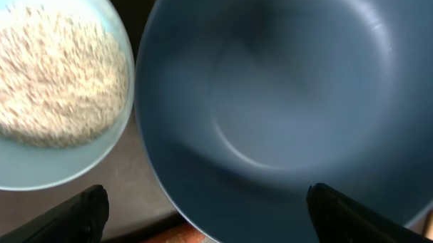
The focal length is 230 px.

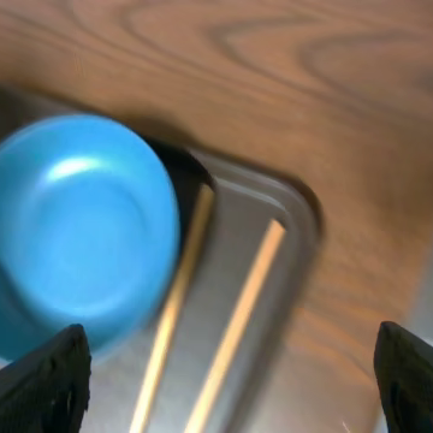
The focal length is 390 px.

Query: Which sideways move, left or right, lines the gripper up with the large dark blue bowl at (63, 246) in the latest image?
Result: Left.
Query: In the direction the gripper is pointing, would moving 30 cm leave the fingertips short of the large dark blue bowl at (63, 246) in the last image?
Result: No.
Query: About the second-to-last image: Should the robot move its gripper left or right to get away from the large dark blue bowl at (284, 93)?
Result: Left.
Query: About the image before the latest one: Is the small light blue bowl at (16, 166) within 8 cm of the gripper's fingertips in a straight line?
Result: No.
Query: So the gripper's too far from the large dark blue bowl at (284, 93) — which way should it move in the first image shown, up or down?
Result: Up.
